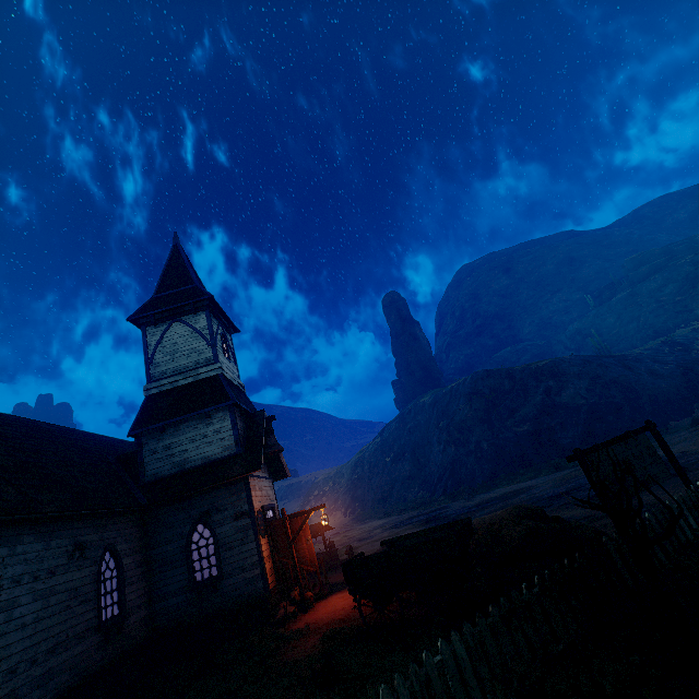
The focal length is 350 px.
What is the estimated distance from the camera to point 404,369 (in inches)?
2953

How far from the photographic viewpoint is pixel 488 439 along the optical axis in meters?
36.3

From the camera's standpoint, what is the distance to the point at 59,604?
8828mm

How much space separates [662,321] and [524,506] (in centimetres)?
6212

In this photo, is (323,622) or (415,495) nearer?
(323,622)

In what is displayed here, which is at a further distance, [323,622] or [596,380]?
[596,380]

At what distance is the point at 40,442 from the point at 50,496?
517cm

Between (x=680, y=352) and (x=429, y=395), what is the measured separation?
103 feet

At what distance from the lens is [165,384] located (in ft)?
50.5

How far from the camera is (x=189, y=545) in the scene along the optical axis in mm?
12688

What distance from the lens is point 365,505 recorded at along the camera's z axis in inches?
1901

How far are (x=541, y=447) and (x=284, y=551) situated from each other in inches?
1072

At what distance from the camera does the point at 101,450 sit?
16.5m

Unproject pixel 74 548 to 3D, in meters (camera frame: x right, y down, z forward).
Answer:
(-7.68, 5.57, 9.77)

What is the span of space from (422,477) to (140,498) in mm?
37019

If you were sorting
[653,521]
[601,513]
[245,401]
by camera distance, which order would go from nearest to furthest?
[653,521], [601,513], [245,401]

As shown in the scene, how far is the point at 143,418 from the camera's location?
47.6 ft

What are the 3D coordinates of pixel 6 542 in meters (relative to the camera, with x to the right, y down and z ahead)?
(-7.87, 4.42, 8.01)

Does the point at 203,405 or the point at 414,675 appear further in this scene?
the point at 203,405

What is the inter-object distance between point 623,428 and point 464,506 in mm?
15578

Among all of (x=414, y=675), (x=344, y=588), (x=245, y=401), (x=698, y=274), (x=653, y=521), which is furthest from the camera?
(x=698, y=274)

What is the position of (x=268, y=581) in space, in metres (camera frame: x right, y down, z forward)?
(-2.85, 8.13, 12.25)

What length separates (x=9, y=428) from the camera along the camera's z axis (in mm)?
12938
